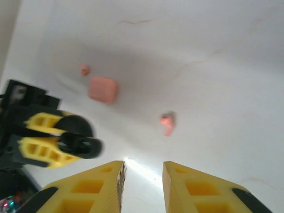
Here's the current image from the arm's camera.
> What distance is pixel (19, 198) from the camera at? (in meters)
roughly 0.434 m
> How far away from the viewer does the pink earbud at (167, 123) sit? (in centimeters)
roughly 25.2 cm
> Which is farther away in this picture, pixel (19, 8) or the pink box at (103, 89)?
pixel (19, 8)
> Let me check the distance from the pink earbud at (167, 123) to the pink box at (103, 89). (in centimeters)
roughly 13.0 cm
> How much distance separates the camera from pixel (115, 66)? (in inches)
roughly 12.7 in
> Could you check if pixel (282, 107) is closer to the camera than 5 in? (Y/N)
N
